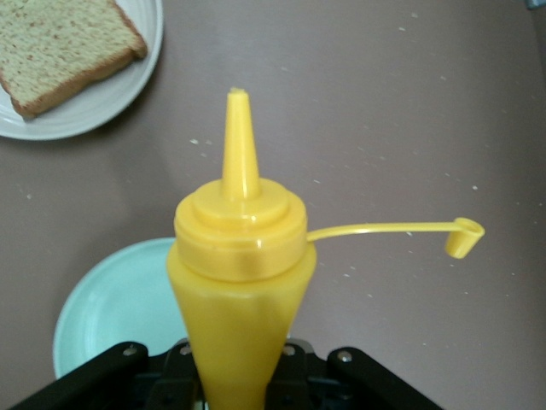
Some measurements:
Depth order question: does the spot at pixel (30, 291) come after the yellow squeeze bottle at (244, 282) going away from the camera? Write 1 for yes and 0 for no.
1
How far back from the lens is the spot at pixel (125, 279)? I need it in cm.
The spot at pixel (125, 279) sits 29.2 centimetres from the camera.
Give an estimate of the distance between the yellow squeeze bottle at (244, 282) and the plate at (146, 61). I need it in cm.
The yellow squeeze bottle at (244, 282) and the plate at (146, 61) are 25.5 centimetres apart.
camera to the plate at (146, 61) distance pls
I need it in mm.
In camera coordinates, the plate at (146, 61) has a depth of 272 millimetres.
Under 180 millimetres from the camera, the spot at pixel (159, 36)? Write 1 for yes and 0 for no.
0
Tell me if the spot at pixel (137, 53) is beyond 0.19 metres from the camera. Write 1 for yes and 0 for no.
1
